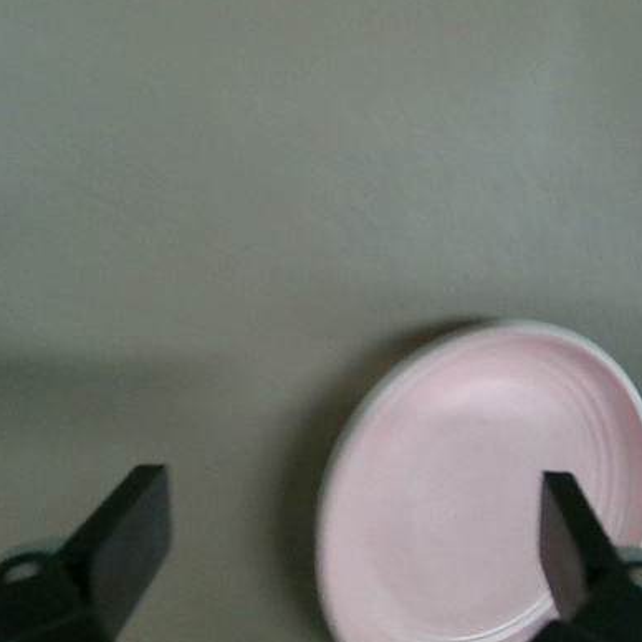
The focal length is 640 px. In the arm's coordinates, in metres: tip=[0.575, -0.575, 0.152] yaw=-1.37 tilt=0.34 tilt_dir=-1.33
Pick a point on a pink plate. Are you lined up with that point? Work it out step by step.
Pink plate: pixel (429, 566)
Going straight down, the gripper lands at: (268, 370)
Error right in the image ≈ 0.076 m
Error up in the image ≈ -0.106 m
Image right, in the arm's axes = (cos(yaw), sin(yaw)) = (cos(-1.37), sin(-1.37)) = (0.199, -0.980)
Image up, in the arm's axes = (-sin(yaw), cos(yaw)) = (0.980, 0.199)
Move = error right * image right + error up * image up = 0.076 * (0.199, -0.980) + (-0.106) * (0.980, 0.199) = (-0.089, -0.096) m
Goal = tip + move = (0.575, -0.575) + (-0.089, -0.096) = (0.486, -0.671) m
Length of the move = sqrt((-0.089)^2 + (-0.096)^2) = 0.131 m
Lined up (within 0.02 m)? 0.131 >= 0.02, so no
